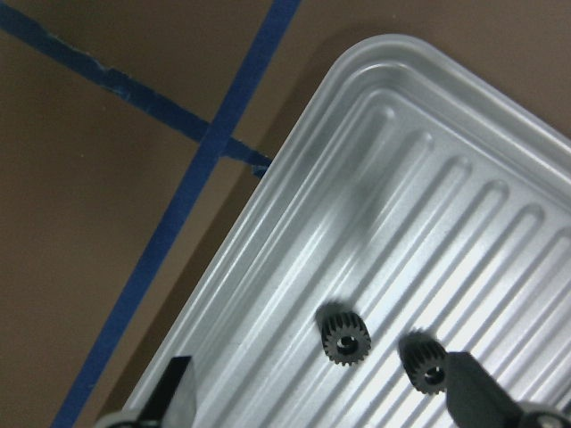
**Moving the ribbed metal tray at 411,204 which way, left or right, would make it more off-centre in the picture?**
right

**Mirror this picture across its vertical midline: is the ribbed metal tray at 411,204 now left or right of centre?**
left

